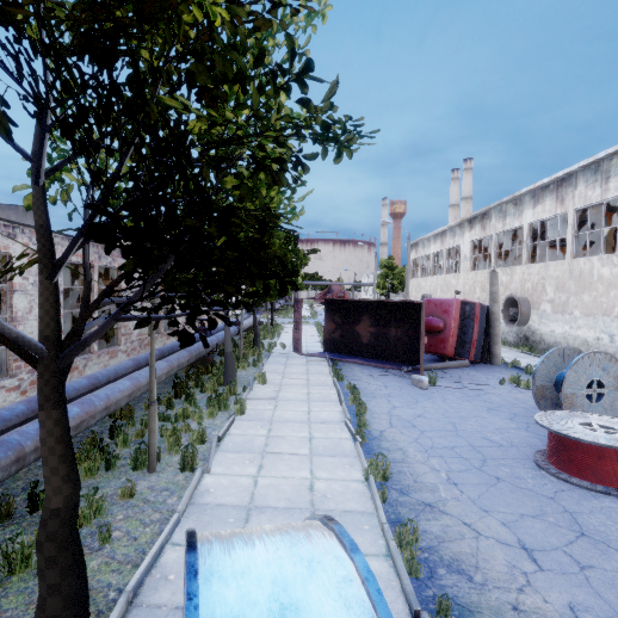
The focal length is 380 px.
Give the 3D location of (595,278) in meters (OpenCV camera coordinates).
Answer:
(13.64, -1.46, 19.30)

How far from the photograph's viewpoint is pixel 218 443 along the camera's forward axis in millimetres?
8487

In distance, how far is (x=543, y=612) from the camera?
4.37 m

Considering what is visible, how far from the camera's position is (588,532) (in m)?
5.91

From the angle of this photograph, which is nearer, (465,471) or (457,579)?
(457,579)

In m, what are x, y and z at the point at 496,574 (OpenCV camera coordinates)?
(2.29, 3.27, 4.91)

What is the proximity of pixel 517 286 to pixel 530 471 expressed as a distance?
2096cm

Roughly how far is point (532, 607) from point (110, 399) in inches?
294

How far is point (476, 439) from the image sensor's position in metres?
9.42

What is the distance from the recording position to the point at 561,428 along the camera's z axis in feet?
25.4

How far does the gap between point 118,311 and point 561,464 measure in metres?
8.43

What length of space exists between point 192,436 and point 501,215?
2734cm

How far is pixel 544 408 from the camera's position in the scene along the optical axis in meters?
10.9

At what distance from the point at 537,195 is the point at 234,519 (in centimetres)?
2562

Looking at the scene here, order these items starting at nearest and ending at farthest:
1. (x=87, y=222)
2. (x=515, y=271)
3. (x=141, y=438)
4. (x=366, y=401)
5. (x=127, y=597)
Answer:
(x=87, y=222) → (x=127, y=597) → (x=141, y=438) → (x=366, y=401) → (x=515, y=271)

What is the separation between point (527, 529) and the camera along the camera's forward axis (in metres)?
5.90

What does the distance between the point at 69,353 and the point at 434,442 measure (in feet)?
26.5

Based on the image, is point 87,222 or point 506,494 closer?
point 87,222

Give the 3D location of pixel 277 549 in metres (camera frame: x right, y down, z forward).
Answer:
(-0.18, 1.29, 2.05)

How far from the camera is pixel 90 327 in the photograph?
14.4 ft

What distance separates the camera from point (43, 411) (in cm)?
355

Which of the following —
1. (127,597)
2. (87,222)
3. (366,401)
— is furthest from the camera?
(366,401)

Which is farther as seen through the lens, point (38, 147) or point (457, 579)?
point (457, 579)
